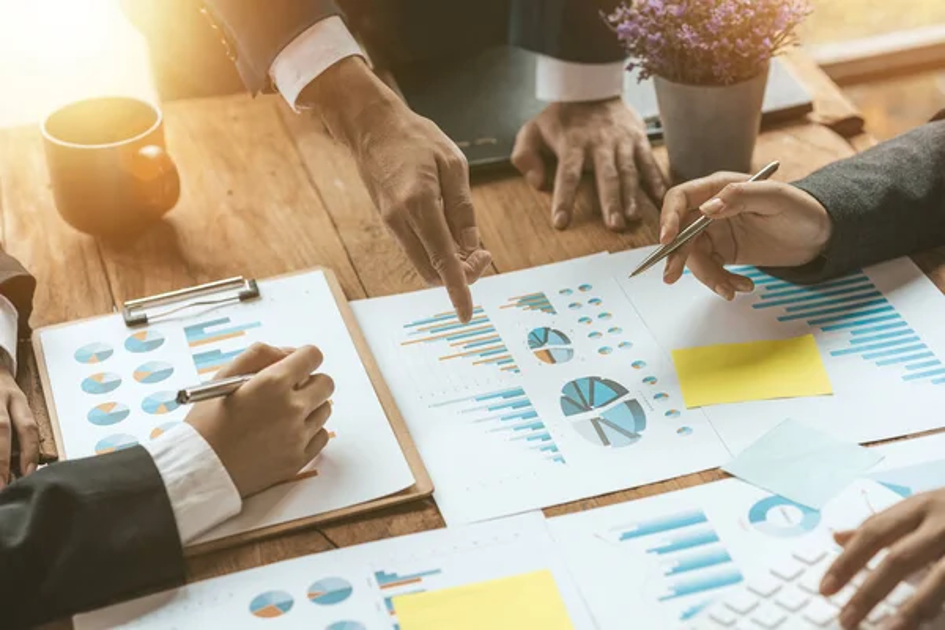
Depth of the document with charts at (188, 353) from the viewer?
[A] 2.6 ft [B] 4.5 ft
-> [B]
Depth of the clipboard from the viewer?
[A] 6.7 ft [B] 4.7 ft
-> [B]
Depth of the silver pen at (695, 229) from the viewer?
[A] 1.0 ft [B] 2.1 ft [C] 4.6 ft [D] 0.4 ft
-> [C]
Depth of the white sticky note at (802, 463) from the viewer?
[A] 1.0 ft [B] 2.0 ft [C] 0.5 ft [D] 4.1 ft
-> [D]
